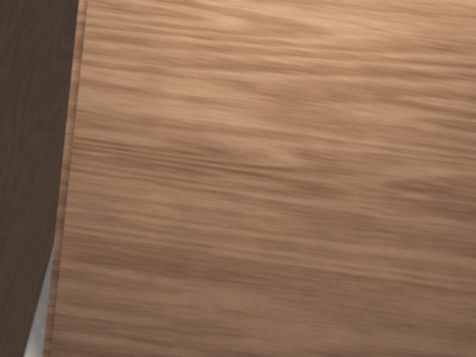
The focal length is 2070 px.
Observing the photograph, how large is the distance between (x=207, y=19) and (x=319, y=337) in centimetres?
32.7

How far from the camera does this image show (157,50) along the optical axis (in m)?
1.737

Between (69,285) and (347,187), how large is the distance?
270 mm

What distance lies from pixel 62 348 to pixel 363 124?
0.360m

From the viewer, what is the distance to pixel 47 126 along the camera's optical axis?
147.15 inches

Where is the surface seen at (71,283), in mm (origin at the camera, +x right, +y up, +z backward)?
(-150, -94, -1857)

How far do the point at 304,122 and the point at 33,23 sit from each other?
2.388 metres

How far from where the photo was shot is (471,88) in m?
1.736

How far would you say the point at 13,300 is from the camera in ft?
10.637

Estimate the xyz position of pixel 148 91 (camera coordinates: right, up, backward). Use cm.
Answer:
(-7.6, 7.4, -175.7)

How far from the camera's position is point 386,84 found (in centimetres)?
173.9

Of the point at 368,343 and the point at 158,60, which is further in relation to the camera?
the point at 368,343

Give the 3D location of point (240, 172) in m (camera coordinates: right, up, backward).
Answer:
(0.002, 0.005, -1.790)

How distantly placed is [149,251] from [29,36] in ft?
7.393

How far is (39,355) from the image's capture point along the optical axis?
6.323 ft

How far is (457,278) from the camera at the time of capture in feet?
5.999

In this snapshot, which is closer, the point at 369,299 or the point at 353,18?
the point at 353,18

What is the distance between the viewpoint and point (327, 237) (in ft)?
5.960

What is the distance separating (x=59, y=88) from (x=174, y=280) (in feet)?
6.753

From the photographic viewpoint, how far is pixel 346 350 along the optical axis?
6.148 ft
